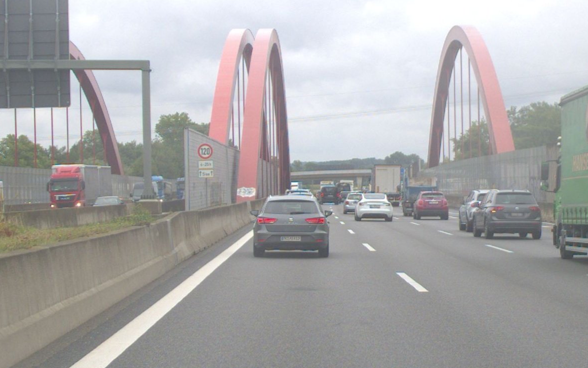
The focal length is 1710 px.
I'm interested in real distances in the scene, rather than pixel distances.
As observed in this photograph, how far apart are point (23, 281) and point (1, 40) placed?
63562 millimetres

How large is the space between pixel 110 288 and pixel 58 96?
187ft

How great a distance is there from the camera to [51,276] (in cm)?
1686

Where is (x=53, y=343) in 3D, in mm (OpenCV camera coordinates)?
(-2274, 1498, 16217)

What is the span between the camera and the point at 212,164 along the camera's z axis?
260 ft

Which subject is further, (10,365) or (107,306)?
(107,306)

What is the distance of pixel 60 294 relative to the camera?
17.4m

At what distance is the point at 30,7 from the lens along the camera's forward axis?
77.6 m

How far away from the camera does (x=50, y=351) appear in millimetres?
15822

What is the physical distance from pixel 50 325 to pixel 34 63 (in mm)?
61799

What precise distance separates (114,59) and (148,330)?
58.9 metres

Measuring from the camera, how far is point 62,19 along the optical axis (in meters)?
77.6

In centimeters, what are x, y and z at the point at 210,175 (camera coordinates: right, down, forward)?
(-385, -38, 7933)

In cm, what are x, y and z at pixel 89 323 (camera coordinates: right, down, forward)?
(-222, 151, 1863)

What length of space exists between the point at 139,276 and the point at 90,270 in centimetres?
477

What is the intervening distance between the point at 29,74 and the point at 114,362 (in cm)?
6368

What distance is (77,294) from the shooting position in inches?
729

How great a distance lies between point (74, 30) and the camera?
3053 inches

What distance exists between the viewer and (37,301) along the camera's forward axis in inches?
623
